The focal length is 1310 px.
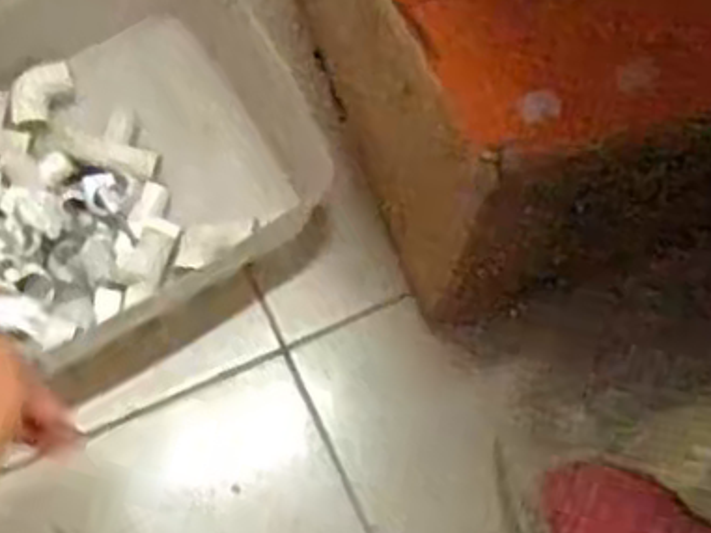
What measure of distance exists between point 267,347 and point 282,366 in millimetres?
14

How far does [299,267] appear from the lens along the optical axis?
79.5 cm

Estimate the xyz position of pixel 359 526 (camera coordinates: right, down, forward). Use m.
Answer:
(0.002, 0.147, 0.742)

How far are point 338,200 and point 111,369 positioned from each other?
17.2 centimetres

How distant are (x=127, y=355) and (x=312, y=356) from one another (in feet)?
0.36

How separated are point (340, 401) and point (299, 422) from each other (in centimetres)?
2.7

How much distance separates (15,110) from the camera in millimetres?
781

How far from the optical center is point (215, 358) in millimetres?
769

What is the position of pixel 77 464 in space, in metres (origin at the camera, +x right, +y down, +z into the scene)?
(-0.160, 0.115, 0.743)

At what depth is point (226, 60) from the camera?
82.4 centimetres

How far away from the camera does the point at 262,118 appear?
82.3 centimetres

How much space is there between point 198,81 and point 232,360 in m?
0.18

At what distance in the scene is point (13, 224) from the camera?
2.455ft

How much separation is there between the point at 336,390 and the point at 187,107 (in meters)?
0.20

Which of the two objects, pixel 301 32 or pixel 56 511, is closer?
pixel 56 511

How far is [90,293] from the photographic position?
0.77m

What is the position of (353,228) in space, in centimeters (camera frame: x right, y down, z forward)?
(-0.1, -2.3, 79.3)

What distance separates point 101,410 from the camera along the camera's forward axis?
749 mm

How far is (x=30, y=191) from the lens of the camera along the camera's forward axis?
76.8cm

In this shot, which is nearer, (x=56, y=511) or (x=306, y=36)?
(x=56, y=511)
